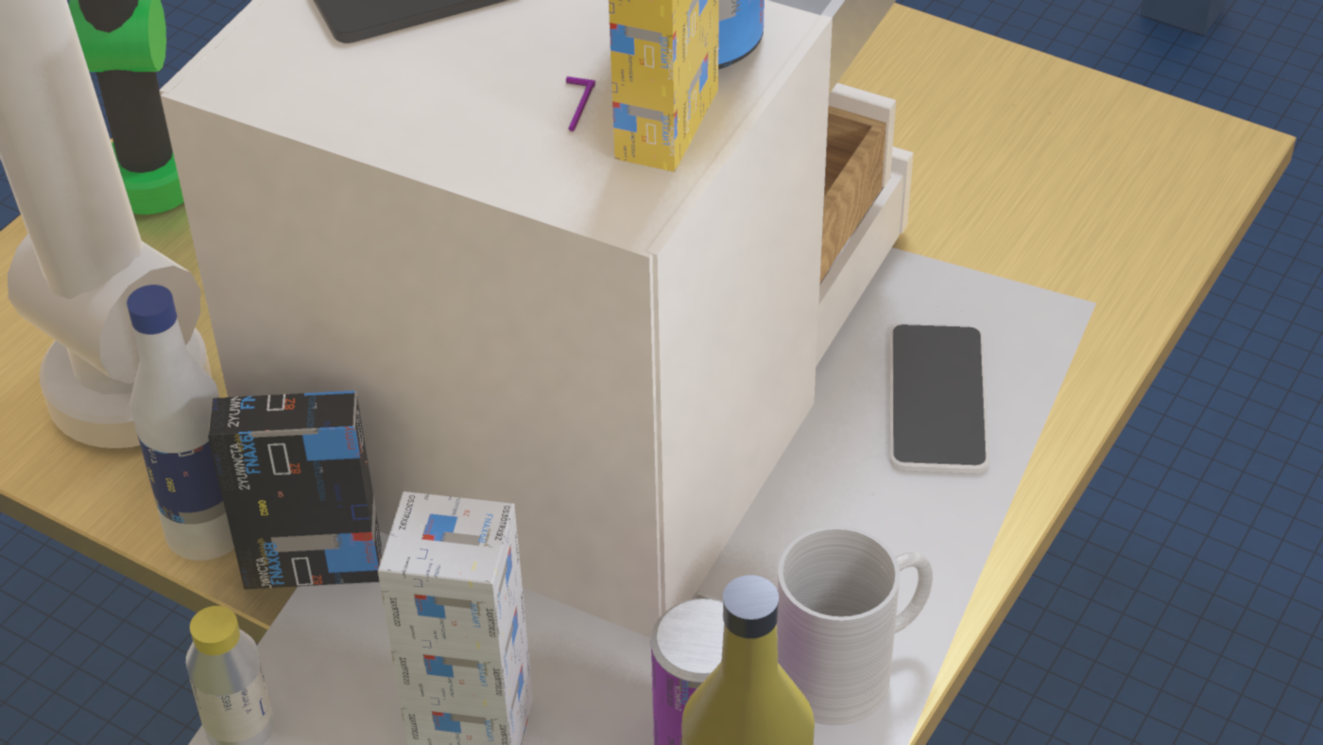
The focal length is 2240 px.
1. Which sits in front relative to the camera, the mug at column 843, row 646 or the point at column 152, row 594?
mug at column 843, row 646
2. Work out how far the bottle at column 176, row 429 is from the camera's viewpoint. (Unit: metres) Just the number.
1.52
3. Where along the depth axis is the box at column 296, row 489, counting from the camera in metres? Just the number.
1.52
